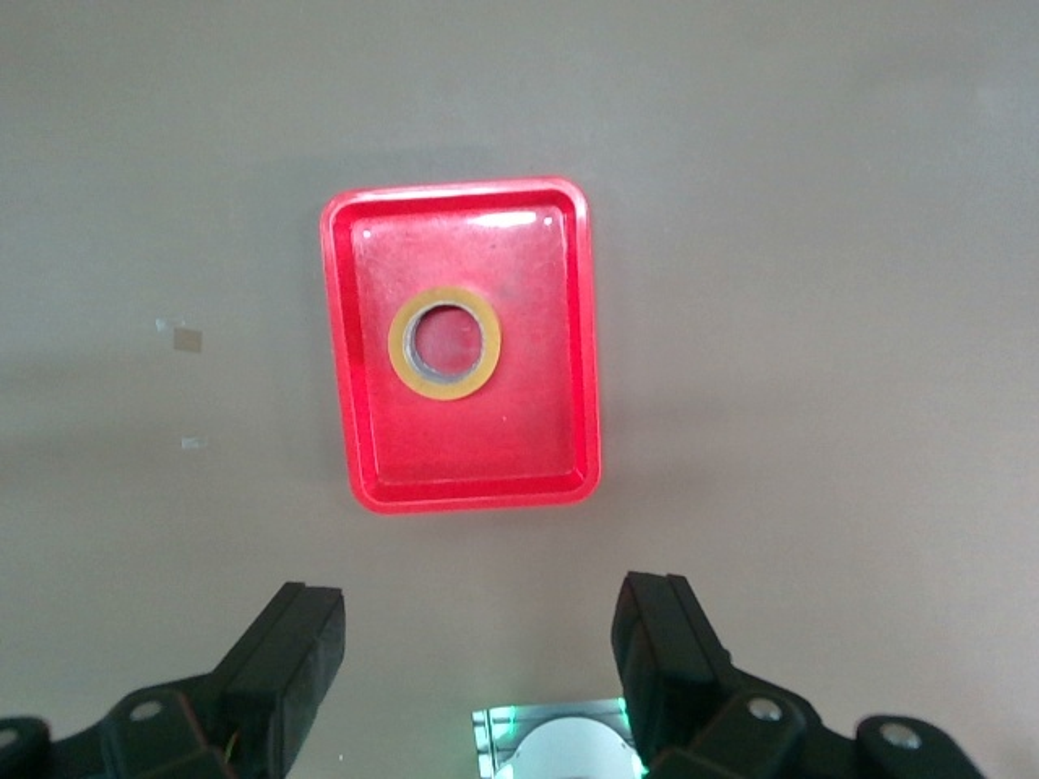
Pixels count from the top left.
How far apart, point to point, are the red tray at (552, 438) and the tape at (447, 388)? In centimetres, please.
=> about 13.1 cm
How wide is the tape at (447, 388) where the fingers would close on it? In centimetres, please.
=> about 11.0 cm
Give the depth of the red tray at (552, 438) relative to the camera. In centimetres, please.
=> about 68.0 cm
